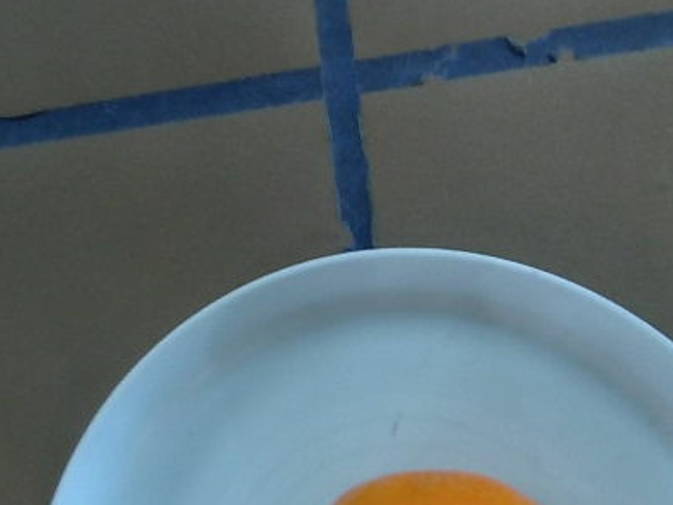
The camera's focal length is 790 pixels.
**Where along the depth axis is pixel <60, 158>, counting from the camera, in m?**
Around 0.269 meters.

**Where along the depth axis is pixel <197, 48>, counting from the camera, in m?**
Around 0.266 meters.

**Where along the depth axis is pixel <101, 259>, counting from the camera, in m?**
Around 0.263 meters.

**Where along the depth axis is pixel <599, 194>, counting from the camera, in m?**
Around 0.240 meters.

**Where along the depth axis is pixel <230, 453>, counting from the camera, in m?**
Around 0.243 meters.

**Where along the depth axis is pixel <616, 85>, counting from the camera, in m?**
Around 0.243 meters.

